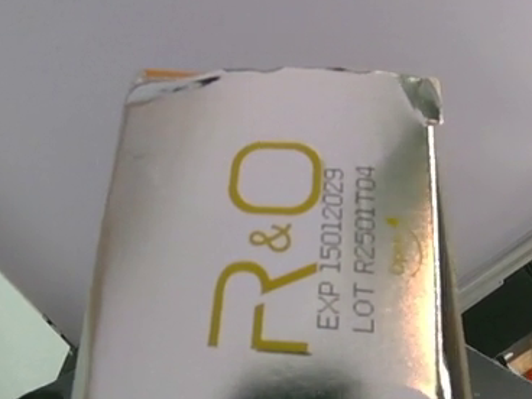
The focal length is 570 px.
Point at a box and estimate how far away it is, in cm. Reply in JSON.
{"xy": [263, 366], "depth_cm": 5.9}
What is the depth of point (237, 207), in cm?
6.8
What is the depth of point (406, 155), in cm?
7.2
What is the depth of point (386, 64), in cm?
85.3
